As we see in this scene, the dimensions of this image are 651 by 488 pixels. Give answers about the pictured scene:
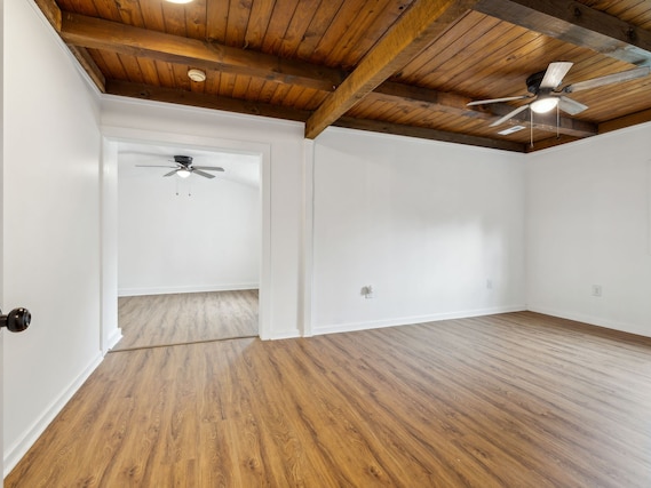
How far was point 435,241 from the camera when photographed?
14.1ft

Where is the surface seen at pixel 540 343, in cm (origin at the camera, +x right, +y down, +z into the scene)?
(234, 109, 334)

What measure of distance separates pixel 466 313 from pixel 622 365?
1.80 m

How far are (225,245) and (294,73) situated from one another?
5.10 metres

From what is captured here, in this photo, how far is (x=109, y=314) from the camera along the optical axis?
309cm

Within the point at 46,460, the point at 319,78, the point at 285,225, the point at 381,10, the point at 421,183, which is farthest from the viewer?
the point at 421,183

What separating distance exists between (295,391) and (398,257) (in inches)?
91.7

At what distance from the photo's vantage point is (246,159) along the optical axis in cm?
508

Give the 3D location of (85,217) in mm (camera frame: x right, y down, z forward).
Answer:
(-1963, -215, 2475)

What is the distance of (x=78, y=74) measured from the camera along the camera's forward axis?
232 cm

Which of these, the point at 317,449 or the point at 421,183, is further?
the point at 421,183

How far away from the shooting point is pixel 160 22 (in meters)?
2.04

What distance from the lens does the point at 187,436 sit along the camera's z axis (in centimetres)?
177

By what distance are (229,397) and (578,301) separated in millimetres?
4676

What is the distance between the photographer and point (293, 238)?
3515 millimetres

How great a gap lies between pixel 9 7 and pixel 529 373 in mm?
4155

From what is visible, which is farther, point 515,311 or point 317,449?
point 515,311

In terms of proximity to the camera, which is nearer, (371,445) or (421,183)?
(371,445)

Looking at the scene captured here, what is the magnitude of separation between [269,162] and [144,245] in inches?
170

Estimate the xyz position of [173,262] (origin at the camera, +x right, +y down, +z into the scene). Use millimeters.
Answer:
(-3240, 389, 6459)

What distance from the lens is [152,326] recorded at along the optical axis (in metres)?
3.92

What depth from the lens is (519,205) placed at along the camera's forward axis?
190 inches

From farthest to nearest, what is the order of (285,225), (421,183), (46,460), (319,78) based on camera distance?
(421,183) → (285,225) → (319,78) → (46,460)
